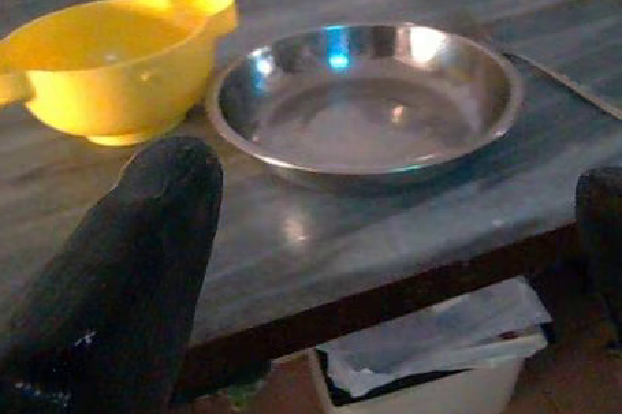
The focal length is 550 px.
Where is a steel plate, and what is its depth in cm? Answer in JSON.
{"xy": [367, 100], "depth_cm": 32.1}
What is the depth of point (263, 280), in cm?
21.8
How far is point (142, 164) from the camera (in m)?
0.084
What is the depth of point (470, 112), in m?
0.301
